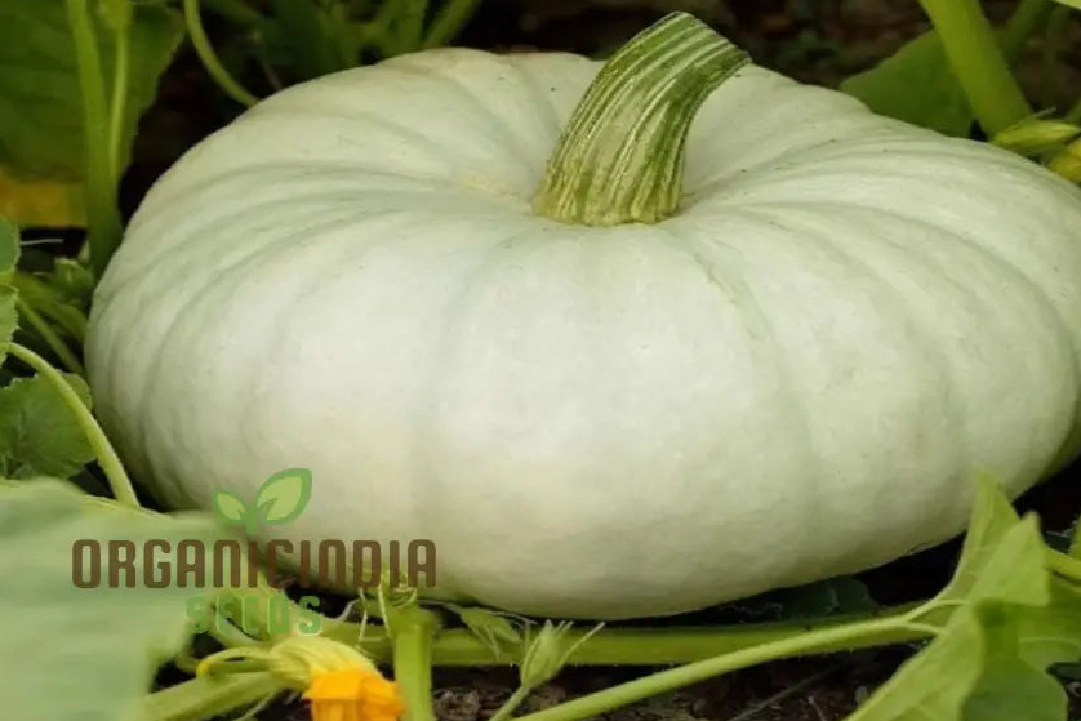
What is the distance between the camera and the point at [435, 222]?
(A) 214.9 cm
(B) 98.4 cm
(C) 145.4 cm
B
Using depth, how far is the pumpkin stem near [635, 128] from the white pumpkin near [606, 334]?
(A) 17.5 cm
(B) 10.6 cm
B
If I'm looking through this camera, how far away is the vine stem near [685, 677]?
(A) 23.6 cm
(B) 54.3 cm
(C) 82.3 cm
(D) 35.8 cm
C
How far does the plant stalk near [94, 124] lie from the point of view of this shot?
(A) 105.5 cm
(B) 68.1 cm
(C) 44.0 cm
A
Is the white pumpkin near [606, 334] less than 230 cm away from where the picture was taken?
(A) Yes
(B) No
A
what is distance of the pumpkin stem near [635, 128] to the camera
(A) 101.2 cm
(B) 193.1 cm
A
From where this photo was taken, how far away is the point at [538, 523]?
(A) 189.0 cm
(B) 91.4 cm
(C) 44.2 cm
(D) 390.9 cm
B
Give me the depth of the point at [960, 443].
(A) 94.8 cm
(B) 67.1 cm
A
